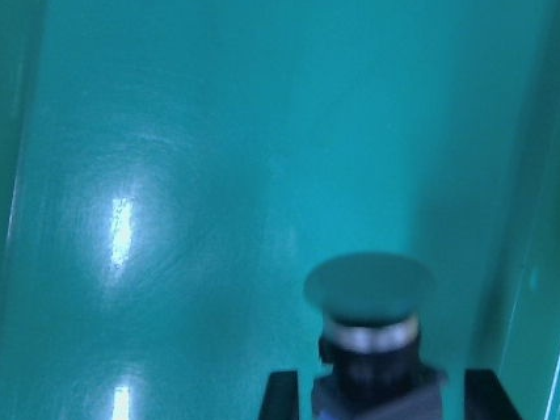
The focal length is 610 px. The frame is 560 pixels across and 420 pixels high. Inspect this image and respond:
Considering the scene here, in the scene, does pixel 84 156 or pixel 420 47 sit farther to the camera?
pixel 84 156

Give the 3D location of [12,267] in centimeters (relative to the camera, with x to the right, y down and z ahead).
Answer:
(-11.1, 2.4, 26.6)

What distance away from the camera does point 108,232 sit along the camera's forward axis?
26.3cm

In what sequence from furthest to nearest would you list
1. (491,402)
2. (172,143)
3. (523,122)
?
(172,143) → (523,122) → (491,402)

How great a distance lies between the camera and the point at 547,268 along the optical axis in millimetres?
228

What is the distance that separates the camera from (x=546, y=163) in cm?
23.0

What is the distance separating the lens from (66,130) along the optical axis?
0.850 feet

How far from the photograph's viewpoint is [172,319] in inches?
10.37

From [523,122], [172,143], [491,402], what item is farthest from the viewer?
[172,143]

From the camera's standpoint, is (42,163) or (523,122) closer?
(523,122)

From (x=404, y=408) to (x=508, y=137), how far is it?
11.4 cm

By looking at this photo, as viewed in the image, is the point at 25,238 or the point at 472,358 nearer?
the point at 472,358

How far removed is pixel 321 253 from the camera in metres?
0.250

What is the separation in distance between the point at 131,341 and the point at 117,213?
0.180 feet

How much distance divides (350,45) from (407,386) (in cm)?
13.0

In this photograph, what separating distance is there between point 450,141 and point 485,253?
4.7cm

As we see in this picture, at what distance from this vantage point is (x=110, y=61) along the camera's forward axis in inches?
9.94

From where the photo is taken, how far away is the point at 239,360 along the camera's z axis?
0.857ft

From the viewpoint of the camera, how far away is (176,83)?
0.820ft

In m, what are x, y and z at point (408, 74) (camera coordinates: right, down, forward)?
(0.050, -0.053, 0.235)

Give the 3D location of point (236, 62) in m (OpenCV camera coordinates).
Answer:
(-0.017, -0.059, 0.245)

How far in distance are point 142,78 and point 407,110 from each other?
0.354 ft

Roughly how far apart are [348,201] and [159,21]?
105 mm
